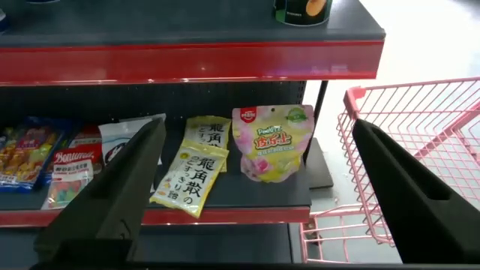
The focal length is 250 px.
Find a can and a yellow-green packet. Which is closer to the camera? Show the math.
Can: pixel (295, 12), depth ~ 25.7 cm
Yellow-green packet: pixel (185, 184), depth ~ 58.5 cm
Compare the depths: 25.7 < 58.5
Closer: can
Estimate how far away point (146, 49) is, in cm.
25.7
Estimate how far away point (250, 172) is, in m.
0.60
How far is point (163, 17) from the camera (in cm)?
29.1
